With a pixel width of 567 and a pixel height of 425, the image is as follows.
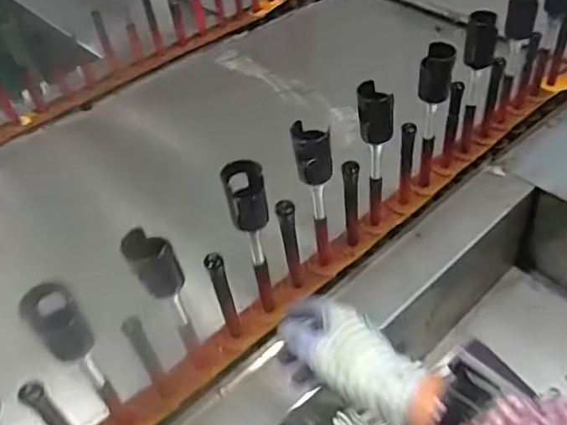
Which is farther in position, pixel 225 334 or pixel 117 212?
pixel 117 212

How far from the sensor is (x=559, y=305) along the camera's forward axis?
90.7 cm

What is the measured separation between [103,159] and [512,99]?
2.463 feet

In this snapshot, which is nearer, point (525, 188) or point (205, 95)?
point (525, 188)

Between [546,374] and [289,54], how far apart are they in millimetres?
937

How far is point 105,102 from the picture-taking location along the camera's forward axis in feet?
3.623

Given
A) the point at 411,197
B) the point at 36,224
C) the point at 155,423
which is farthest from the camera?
the point at 36,224

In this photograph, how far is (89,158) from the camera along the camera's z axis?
1.112 m

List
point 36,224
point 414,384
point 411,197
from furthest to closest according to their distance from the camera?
1. point 36,224
2. point 411,197
3. point 414,384

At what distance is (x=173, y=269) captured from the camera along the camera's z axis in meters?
0.549

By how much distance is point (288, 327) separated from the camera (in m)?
0.516

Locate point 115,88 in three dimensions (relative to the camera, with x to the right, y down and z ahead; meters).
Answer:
(-0.318, -0.235, 1.107)

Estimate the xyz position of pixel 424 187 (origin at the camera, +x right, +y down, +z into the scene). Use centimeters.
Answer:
(20.6, -3.6, 82.7)

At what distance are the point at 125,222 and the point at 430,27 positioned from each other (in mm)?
759

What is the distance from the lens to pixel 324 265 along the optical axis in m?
0.760

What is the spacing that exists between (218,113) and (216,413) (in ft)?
2.054

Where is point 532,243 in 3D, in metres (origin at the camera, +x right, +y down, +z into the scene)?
(0.407, 0.051, 0.912)

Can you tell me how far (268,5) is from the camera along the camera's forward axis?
127.9 cm

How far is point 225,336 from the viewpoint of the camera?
689mm

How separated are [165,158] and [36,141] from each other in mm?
229

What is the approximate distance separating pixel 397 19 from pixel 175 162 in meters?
0.588

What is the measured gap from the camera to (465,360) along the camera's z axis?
1.481 ft
